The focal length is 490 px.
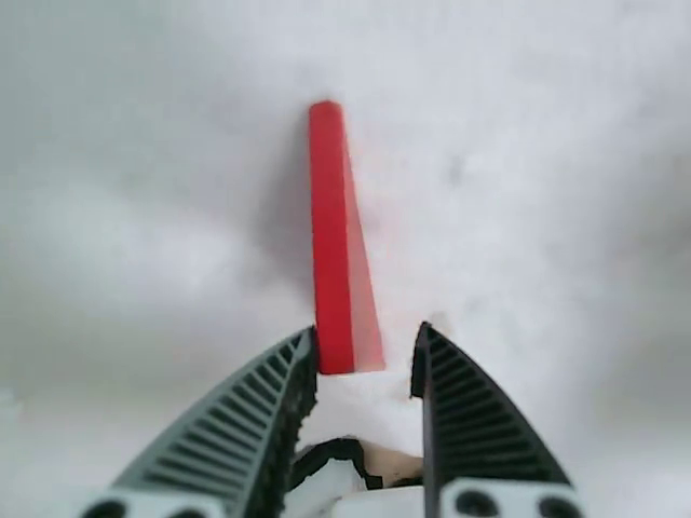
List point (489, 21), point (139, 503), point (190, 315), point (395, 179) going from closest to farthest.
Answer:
point (139, 503) → point (489, 21) → point (395, 179) → point (190, 315)

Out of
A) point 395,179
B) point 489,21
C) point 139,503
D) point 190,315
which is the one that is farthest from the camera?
point 190,315

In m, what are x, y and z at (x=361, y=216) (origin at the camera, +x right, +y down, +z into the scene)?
(0.004, -0.013, 0.144)

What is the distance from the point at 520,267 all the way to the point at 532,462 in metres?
0.082

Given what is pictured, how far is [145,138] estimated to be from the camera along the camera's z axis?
0.130 meters

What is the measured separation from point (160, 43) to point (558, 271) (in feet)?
0.430

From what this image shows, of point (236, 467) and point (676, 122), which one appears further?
point (676, 122)

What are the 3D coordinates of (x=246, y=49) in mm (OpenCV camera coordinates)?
(-24, -51, 118)

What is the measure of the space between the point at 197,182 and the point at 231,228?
0.65 inches

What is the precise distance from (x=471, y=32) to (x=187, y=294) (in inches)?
4.38

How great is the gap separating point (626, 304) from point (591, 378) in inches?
1.34

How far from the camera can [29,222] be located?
143 mm

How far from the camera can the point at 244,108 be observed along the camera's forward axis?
12.6 centimetres

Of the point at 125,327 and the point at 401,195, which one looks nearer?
the point at 401,195

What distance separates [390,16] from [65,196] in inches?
3.97

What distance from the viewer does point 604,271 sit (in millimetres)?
157

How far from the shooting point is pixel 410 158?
0.442 ft

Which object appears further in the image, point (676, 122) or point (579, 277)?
point (579, 277)

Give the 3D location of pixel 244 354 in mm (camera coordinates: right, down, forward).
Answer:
(-36, 33, 171)

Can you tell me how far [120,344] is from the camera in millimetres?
168

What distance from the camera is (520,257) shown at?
15.3cm

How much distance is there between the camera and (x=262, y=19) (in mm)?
115

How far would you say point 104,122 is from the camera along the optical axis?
127mm
